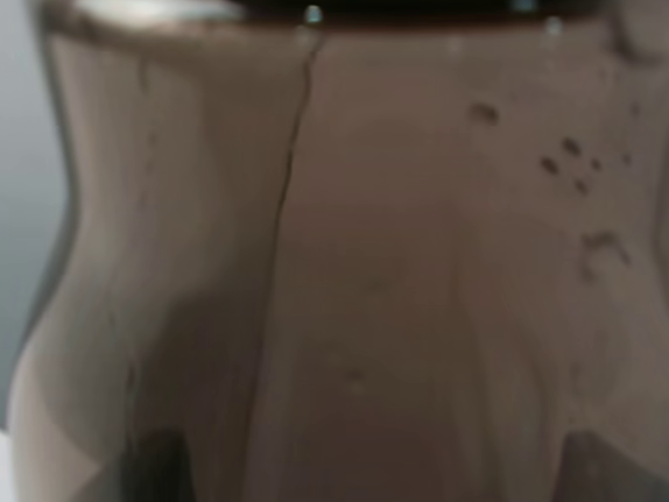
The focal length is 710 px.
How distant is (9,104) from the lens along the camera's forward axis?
1.364 ft

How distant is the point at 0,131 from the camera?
1.401ft

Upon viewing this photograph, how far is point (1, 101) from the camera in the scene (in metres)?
0.42

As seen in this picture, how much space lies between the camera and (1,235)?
0.45 metres

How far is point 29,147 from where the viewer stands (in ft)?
1.40
